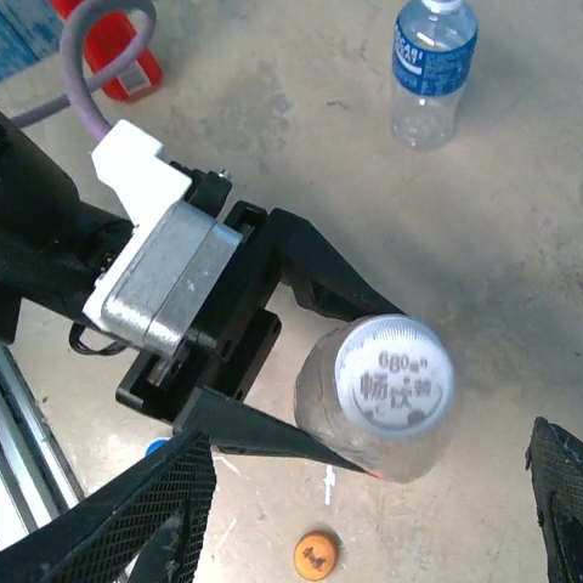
If a depth map placed the white cap located at (396, 378) at the distance where the orange cap located at (316, 555) really is, would the mapped distance for the white cap located at (396, 378) be too low or too high?
(A) too high
(B) too low
=> A
If this photo were mirrored left to right, would the white cap located at (396, 378) end up on the left half?
(A) no
(B) yes
=> B
Scrolling through this picture from its upper end, which of the white cap located at (396, 378) or the blue-label bottle located at (432, 67) do you come across first?
(A) the blue-label bottle
(B) the white cap
=> A
Pushing it toward the image centre, which direction does the white cap located at (396, 378) go: left or right?
(A) right
(B) left
=> B
Suppose you skip the white cap located at (396, 378) except when it is farther from the camera than the orange cap located at (316, 555). Do you skip the white cap located at (396, 378)?
(A) no
(B) yes
=> B
To line the blue-label bottle located at (432, 67) up vertically with the orange cap located at (316, 555) in the picture, must the blue-label bottle located at (432, 67) slide to the left?
(A) no
(B) yes
=> B
